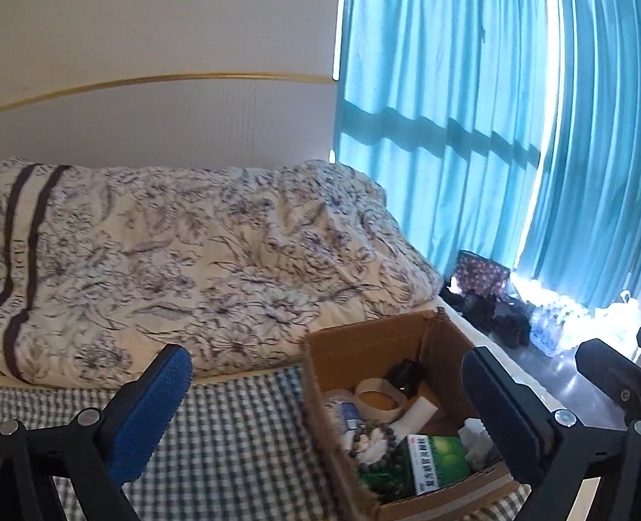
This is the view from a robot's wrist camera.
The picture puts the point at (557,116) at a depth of 5.3 ft.
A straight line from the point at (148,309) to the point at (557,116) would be 8.0 ft long.
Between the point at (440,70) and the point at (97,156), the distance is 5.2 ft.
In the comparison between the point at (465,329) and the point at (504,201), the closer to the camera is the point at (465,329).
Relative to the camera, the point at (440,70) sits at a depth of 4.5 ft.
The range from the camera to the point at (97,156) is 3.3 ft.
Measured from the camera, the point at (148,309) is 1.8 ft away.
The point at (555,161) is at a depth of 5.7 ft.
